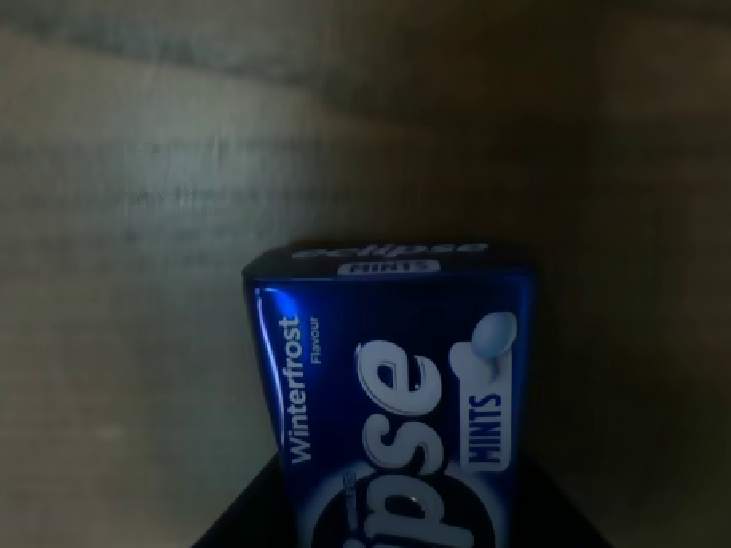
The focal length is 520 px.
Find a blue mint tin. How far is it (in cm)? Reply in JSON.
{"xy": [393, 321], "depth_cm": 6.9}
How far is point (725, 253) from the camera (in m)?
0.088
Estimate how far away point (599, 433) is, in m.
0.097
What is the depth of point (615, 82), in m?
0.081
